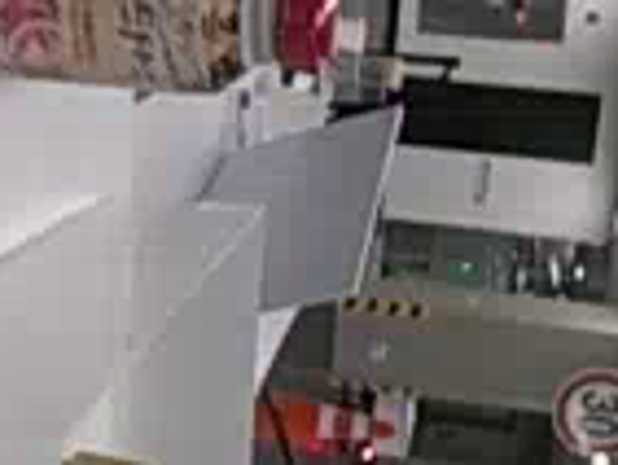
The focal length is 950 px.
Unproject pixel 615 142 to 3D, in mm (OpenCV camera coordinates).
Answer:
(3075, -908, 9424)

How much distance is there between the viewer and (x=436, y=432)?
9438 millimetres

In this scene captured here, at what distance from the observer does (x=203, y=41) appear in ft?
1.131

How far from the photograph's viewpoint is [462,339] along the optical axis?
7.838 meters

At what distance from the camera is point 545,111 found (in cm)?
946.6

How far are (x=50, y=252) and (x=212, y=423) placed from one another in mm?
172

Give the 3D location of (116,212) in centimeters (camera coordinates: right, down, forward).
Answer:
(-9.8, -1.1, 48.4)

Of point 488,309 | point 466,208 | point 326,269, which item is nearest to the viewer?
point 326,269

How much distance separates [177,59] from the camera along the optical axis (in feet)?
1.147

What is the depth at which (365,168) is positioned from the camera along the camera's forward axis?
1.006 m

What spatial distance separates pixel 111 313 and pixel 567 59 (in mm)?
9481

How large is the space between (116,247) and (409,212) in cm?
966.4

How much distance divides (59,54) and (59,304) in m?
0.095

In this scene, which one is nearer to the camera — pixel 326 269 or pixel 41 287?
pixel 41 287

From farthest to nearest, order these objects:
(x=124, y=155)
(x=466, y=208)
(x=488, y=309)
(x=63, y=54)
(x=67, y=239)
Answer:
(x=466, y=208)
(x=488, y=309)
(x=124, y=155)
(x=67, y=239)
(x=63, y=54)

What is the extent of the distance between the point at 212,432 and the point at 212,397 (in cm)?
2.1

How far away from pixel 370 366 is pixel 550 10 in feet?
12.985

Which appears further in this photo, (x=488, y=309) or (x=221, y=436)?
(x=488, y=309)

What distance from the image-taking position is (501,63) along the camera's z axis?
9422 millimetres

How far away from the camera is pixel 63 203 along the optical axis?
46.5 centimetres

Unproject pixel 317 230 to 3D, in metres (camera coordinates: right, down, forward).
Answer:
(0.009, -0.003, 0.956)

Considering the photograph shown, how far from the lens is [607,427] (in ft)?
15.663

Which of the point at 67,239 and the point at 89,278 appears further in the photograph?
the point at 67,239
